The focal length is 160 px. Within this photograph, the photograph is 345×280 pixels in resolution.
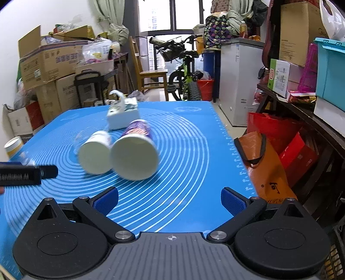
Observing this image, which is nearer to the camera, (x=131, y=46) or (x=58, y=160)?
(x=58, y=160)

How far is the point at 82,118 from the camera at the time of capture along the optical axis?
53.1 cm

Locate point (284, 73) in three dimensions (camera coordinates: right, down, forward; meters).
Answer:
(0.623, -0.432, 0.657)

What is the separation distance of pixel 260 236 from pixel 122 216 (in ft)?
0.642

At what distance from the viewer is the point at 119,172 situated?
252 millimetres

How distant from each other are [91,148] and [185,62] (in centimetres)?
91.4

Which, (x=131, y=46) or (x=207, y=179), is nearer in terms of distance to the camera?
(x=207, y=179)

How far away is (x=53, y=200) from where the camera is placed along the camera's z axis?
0.233 ft

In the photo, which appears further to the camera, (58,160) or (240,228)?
(58,160)

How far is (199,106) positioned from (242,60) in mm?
884

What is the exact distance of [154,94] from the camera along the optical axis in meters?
2.357

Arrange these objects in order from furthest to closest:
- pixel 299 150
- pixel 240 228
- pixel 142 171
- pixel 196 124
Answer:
pixel 299 150
pixel 196 124
pixel 142 171
pixel 240 228

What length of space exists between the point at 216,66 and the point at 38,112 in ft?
6.280

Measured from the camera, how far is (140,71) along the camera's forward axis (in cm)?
180.5

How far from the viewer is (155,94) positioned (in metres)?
2.323

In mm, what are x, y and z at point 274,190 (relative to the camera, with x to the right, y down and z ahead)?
(395, 147, 519)

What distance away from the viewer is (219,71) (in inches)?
69.19

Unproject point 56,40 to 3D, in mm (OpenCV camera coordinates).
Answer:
(-743, -708, 636)

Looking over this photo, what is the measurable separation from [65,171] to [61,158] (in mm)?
65

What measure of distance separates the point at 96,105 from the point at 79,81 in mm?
190

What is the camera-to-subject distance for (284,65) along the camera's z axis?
24.80 inches

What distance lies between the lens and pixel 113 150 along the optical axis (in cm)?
23.2

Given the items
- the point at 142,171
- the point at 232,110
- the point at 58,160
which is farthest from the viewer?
the point at 232,110
